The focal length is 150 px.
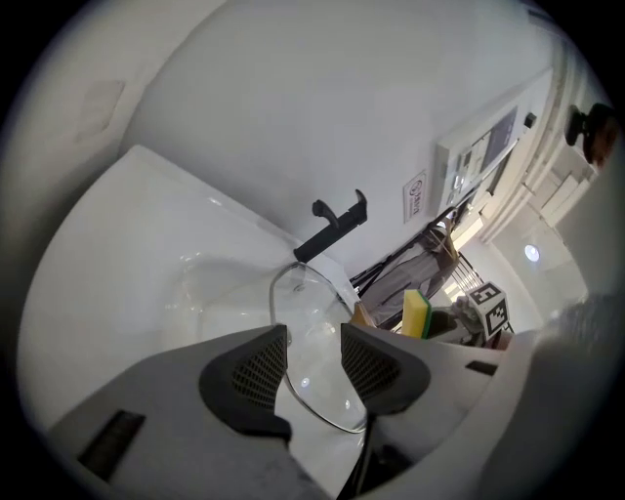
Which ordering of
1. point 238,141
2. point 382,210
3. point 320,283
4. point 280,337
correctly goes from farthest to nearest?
point 382,210
point 320,283
point 238,141
point 280,337

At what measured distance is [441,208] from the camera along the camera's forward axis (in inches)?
23.27

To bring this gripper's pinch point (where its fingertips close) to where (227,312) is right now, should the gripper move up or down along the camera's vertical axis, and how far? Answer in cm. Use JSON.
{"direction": "down", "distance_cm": 5.9}

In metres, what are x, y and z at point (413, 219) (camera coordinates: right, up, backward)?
(0.495, 0.157, -0.635)

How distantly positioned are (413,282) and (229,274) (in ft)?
3.32

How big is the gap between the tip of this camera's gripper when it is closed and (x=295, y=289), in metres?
0.23

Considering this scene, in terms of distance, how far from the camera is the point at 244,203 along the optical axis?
0.28 m

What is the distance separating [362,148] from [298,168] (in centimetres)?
16.2

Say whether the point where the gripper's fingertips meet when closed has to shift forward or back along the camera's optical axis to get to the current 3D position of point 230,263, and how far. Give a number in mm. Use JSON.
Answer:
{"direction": "forward", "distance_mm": 82}

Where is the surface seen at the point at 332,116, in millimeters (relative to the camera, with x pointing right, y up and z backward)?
(37, 250, -216)

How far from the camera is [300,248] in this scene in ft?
1.14

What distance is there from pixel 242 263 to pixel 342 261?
483mm

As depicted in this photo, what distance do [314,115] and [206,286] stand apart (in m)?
0.33

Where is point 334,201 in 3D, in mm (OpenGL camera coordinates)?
(58, 132, -380)

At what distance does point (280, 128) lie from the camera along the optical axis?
0.20 metres

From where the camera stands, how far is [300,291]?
34.4 centimetres

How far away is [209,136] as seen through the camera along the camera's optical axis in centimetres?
16.5

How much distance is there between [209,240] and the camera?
16.7 centimetres

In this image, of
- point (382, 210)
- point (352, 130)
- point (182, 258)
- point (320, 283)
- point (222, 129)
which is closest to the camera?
point (182, 258)

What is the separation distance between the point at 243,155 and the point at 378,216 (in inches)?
18.30

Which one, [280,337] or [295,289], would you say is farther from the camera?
[295,289]

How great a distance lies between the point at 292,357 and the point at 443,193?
2.682 ft

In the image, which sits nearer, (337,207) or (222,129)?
(222,129)

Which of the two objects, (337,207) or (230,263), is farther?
(337,207)

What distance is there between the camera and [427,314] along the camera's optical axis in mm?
188

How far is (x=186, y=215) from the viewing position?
148 millimetres

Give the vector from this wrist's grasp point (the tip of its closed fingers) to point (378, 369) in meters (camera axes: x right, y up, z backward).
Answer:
(0.023, -0.003, 0.054)
